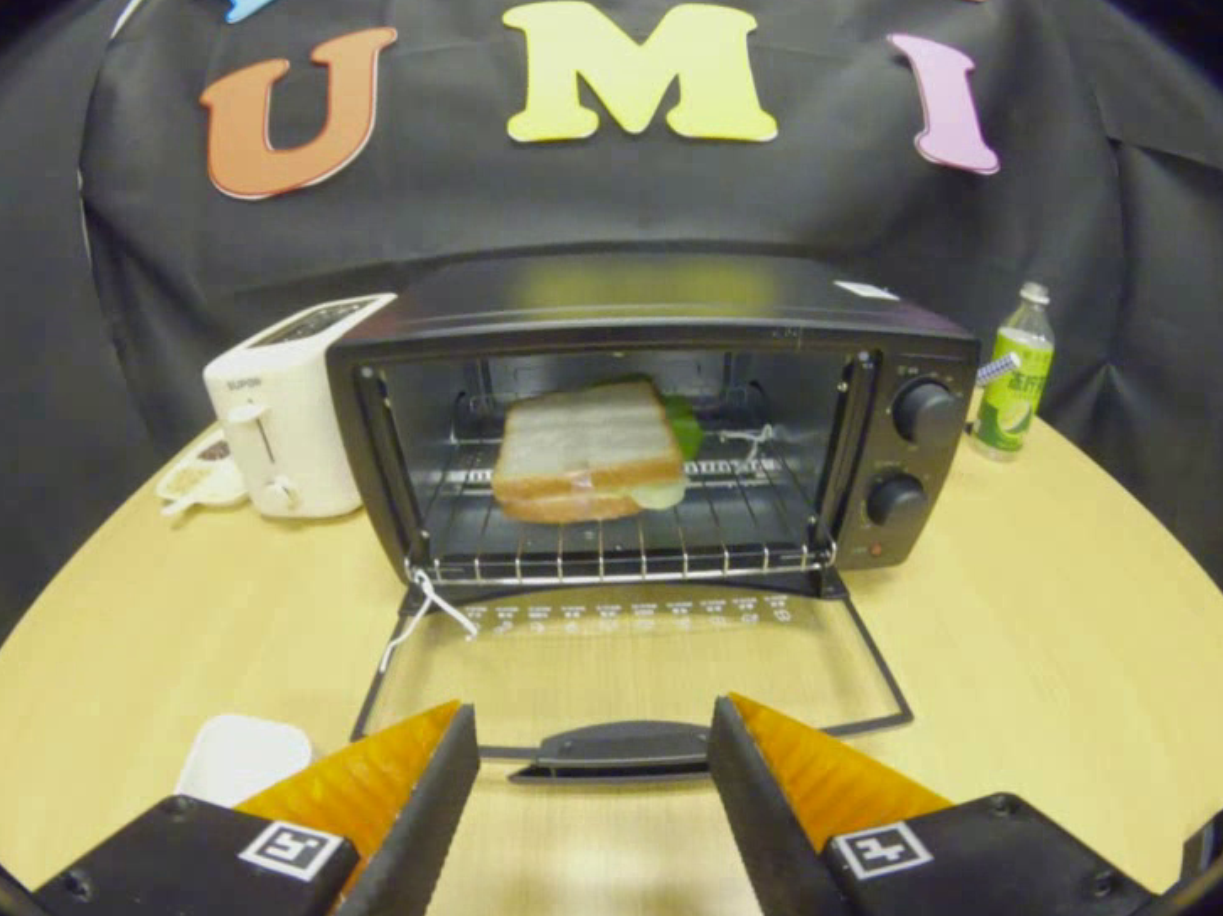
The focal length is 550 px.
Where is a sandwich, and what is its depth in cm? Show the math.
Pixel: (588, 463)
Endpoints: (495, 471), (677, 438)
Span in pixels = sqrt((677 - 495)**2 + (471 - 438)**2) = 185 px
True span ~ 9.1 cm
Distance from the camera = focal length * true span / span in pixels = 550 * 9.1 / 185 = 27.1 cm
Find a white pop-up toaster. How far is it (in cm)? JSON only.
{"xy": [267, 383], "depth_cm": 30.7}
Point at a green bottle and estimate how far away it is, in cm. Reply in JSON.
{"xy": [1023, 337], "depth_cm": 35.0}
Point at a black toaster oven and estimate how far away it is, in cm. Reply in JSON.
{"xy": [812, 371], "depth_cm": 27.0}
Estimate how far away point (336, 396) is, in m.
0.225
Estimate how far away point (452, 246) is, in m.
0.567
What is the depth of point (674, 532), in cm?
30.6
